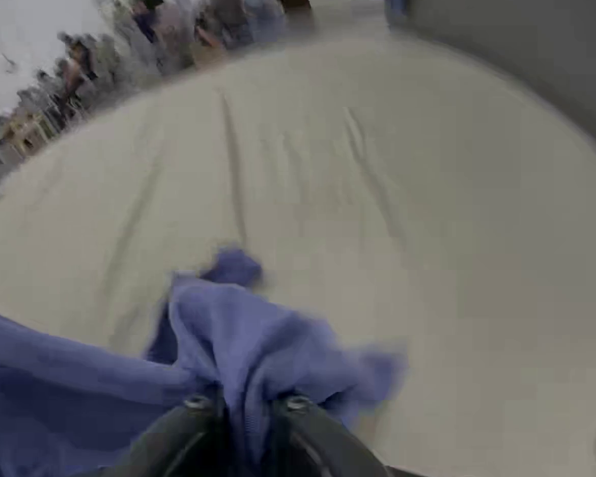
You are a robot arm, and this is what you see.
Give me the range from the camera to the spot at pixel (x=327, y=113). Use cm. It's 49.4cm away.
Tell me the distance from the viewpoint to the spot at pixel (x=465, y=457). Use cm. I'd estimate 15.7cm.
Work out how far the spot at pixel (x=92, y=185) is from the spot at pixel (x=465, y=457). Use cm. Somewhere around 76.0cm.
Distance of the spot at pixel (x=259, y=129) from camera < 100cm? Yes
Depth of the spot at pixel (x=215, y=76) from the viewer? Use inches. Approximately 33.8in.
